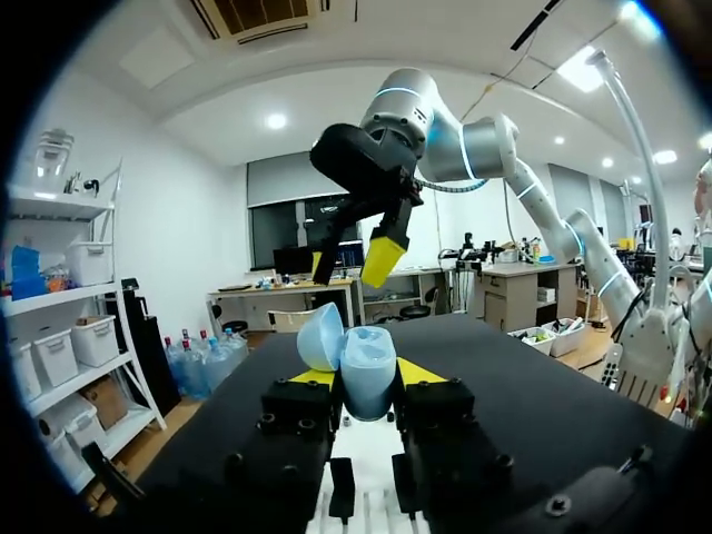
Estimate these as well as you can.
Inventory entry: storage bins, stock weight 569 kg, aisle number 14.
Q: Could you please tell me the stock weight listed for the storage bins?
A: The listed stock weight for the storage bins is 569 kg.
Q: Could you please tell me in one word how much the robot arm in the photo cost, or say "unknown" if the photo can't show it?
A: Unknown
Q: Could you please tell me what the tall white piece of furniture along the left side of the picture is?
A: It is a white shelving unit holding bins and other items.
Q: Camera-wise, the case at (365, 367) or point (261, 87), which is closer?
A: I'd say the case at (365, 367).
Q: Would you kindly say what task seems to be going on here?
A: A robot gripper seems to be holding and handling a small light blue object with an open, rounded part above a dark table.
